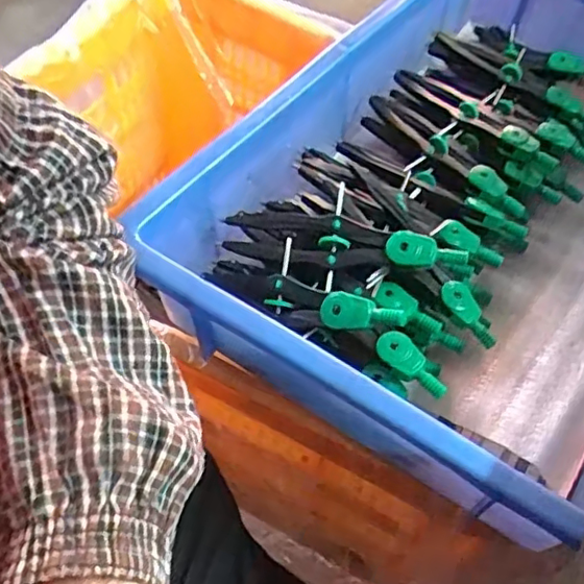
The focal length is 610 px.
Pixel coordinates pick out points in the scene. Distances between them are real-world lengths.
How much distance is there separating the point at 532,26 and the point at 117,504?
51.5 cm

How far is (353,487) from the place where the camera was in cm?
41.7

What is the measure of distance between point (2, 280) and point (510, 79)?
15.46 inches

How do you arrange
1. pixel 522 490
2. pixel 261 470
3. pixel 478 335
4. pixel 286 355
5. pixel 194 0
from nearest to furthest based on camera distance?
pixel 522 490, pixel 286 355, pixel 478 335, pixel 261 470, pixel 194 0

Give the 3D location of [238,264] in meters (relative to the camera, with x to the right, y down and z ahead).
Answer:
(-0.033, -0.015, 0.399)

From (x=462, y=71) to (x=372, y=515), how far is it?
359 millimetres

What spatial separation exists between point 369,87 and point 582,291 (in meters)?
0.21

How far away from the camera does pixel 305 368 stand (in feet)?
0.94

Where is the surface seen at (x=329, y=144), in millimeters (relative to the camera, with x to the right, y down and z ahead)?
(27, -98, 439)

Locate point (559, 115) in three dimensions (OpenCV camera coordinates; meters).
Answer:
(0.203, -0.130, 0.473)

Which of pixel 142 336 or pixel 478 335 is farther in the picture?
pixel 478 335

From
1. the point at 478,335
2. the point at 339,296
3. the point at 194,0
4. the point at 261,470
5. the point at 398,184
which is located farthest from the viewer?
the point at 194,0

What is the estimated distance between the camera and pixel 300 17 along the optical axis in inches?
23.53

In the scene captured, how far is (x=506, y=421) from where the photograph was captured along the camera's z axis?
13.10 inches

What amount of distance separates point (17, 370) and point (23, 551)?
6.7cm

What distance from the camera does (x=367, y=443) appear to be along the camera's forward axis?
1.065 feet

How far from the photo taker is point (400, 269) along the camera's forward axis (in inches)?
13.81

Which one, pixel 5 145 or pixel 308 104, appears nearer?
pixel 5 145

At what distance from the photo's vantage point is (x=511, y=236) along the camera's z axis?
41.4 cm

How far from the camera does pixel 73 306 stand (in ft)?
0.83

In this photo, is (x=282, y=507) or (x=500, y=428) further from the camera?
(x=282, y=507)

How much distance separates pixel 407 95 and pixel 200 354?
0.861ft

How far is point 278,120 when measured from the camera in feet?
1.32
